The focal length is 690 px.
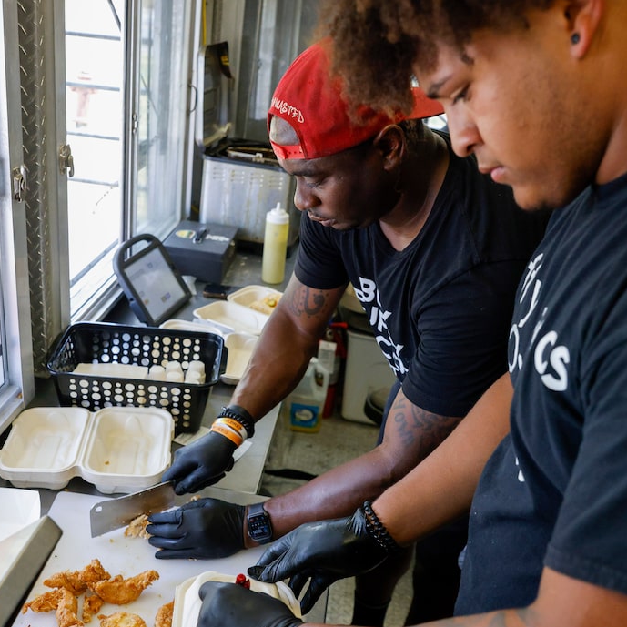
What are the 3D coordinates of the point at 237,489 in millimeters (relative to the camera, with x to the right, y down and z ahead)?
(-192, 446, 1736)

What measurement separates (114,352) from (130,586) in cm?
89

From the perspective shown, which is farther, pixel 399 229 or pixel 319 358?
pixel 319 358

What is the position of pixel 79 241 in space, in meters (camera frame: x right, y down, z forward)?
(-0.92, -0.28, 2.72)

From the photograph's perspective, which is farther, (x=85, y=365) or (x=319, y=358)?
(x=319, y=358)

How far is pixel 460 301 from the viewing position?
4.56ft

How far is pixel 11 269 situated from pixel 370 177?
94 cm

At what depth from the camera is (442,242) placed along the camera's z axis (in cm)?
143

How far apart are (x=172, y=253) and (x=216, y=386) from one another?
928mm

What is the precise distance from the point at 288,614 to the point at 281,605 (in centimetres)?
3

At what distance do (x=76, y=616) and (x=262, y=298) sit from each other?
1.66 m

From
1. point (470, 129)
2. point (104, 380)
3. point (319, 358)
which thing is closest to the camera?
point (470, 129)

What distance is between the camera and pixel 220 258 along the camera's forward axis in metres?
2.90

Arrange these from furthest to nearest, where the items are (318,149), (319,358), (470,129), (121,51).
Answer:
(319,358) → (121,51) → (318,149) → (470,129)

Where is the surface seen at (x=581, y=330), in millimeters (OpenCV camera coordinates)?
(300, 19, 764)

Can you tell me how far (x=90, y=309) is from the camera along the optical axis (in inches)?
95.5

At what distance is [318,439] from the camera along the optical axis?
11.7 feet

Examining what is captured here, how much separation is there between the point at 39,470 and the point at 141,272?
1027 millimetres

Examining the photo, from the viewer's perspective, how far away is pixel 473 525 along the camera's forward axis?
1.12 metres

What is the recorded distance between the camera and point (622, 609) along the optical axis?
25.3 inches

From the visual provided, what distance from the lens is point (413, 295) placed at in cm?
151

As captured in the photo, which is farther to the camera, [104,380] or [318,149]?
[104,380]

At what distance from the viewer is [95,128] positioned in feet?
9.30
